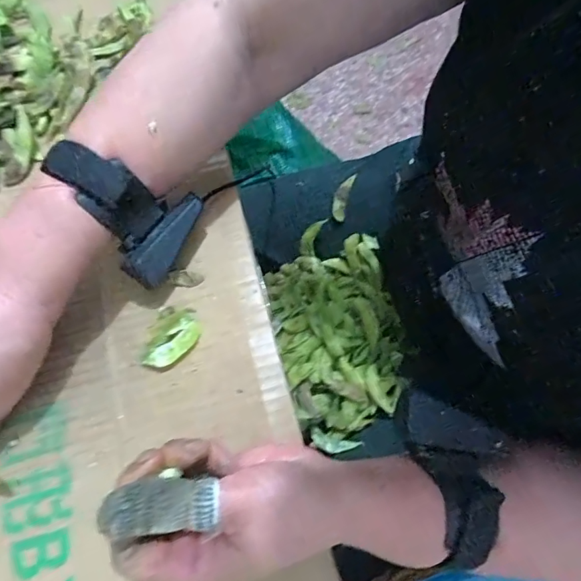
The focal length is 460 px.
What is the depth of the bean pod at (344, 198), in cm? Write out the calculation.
Endpoints: (352, 175), (339, 222)
Actual size ≈ 6.1 cm
Size in pixels = √((352 − 339)² + (222 − 175)²) = 49 px
Depth = focal length × actual size / size in pixels = 460 × 6.1 / 49 = 57.3 cm
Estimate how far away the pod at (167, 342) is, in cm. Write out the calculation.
Endpoints: (184, 308), (161, 370)
Actual size ≈ 4.7 cm
Size in pixels = √((184 − 161)² + (370 − 308)²) = 66 px
Depth = focal length × actual size / size in pixels = 460 × 4.7 / 66 = 32.8 cm
